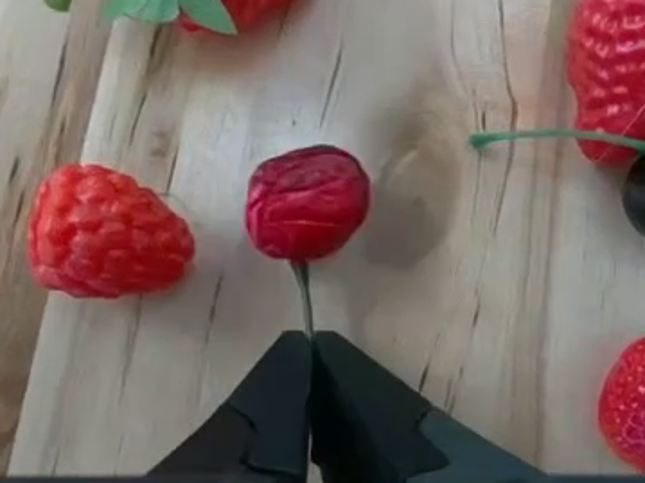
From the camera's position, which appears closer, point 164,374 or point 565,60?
point 164,374

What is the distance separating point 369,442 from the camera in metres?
0.068

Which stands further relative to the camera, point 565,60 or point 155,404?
point 565,60

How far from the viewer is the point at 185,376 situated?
0.353 ft

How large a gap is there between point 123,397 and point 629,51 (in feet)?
0.361

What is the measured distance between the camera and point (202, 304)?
0.110 m

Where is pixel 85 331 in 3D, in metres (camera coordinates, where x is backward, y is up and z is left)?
(-0.106, -0.017, 0.045)

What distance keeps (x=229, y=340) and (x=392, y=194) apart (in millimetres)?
43

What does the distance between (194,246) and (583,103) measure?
8.0cm

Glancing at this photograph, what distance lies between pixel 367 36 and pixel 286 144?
29 millimetres

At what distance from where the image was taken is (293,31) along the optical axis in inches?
4.74

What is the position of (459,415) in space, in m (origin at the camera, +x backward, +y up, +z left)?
(-0.114, -0.034, -0.026)

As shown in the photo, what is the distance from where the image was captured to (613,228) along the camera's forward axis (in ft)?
0.408

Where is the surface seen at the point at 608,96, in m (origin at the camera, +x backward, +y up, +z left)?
(-0.112, 0.027, -0.052)

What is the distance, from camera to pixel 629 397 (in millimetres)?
111

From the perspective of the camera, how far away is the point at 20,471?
0.330 feet

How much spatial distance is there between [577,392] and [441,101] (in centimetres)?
6.4

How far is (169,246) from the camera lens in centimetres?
9.7

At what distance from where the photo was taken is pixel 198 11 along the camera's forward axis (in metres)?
0.100

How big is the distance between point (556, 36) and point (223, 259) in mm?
84
